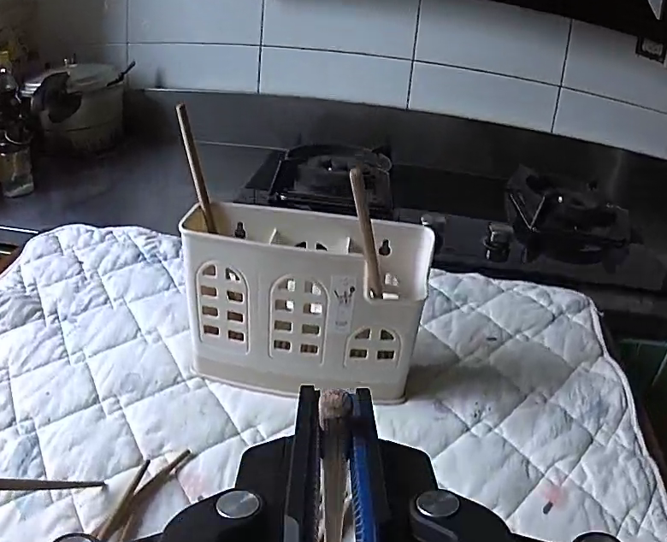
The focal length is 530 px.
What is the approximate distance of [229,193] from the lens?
899mm

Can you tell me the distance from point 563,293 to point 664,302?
22.7cm

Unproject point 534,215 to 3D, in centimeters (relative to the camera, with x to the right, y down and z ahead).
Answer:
(34.6, -9.5, 86.1)

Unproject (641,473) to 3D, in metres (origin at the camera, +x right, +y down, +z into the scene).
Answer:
(0.265, 0.173, 0.372)

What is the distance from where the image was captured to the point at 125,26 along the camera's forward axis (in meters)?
1.072

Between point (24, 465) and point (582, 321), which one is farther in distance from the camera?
point (582, 321)

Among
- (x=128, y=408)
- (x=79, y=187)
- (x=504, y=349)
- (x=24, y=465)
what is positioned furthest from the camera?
(x=79, y=187)

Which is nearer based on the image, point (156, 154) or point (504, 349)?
point (504, 349)

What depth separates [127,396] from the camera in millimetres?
422

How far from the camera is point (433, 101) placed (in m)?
1.087

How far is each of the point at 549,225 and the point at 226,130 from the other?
72.0 cm

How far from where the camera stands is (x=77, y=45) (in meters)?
1.102

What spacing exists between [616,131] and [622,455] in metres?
0.904

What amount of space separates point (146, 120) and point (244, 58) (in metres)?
0.275

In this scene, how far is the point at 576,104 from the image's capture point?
1038 mm

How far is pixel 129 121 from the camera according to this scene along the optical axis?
115.0 centimetres

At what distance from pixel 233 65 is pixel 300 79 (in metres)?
0.157

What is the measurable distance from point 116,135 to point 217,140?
23.2 cm

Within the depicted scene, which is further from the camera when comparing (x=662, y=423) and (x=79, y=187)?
(x=79, y=187)

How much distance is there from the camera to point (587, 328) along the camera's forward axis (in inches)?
22.30

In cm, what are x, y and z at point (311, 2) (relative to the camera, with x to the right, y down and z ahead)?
(-4.5, -56.8, 101.5)

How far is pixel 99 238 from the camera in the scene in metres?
0.664

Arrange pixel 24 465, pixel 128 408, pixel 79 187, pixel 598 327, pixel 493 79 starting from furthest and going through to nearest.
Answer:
pixel 493 79 → pixel 79 187 → pixel 598 327 → pixel 128 408 → pixel 24 465
